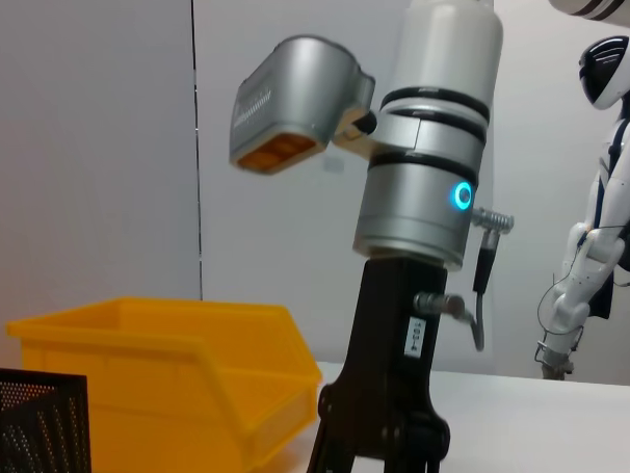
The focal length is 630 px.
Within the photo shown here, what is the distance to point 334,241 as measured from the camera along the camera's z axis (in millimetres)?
843

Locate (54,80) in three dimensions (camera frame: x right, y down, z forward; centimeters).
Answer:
(-25.5, -15.3, 62.3)

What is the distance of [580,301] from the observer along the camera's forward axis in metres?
1.805

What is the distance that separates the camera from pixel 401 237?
364 mm

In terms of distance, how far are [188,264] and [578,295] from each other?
1305 millimetres

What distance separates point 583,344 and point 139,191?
214.8cm

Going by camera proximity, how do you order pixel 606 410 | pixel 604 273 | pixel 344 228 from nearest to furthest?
pixel 606 410 < pixel 344 228 < pixel 604 273

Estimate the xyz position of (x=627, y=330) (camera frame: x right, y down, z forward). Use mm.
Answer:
(1158, 348, 2393)

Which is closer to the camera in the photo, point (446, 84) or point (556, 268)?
point (446, 84)

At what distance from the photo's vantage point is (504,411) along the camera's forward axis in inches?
25.02

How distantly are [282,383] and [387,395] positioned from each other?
22.1 centimetres

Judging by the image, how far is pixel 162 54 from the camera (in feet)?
2.666

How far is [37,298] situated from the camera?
0.597 m

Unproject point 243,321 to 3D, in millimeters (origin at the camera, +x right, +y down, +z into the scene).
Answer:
(-64, 77, 570)

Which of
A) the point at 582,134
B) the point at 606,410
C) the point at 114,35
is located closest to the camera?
the point at 606,410

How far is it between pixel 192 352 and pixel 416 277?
0.560ft

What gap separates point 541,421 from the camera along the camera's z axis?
1.983 ft

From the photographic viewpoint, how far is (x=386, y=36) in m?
0.812

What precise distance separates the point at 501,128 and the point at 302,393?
2157 millimetres

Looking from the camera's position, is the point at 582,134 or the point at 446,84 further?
the point at 582,134

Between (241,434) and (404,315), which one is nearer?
(404,315)

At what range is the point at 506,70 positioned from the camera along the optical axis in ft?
8.055

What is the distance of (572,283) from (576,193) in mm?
714
